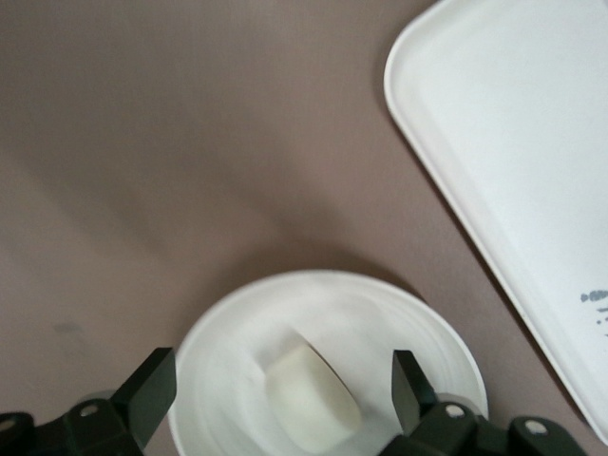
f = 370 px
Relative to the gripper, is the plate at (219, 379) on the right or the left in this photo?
left
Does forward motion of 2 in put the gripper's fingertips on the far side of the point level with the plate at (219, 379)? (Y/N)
N
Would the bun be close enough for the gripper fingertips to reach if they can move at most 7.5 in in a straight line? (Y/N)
Y
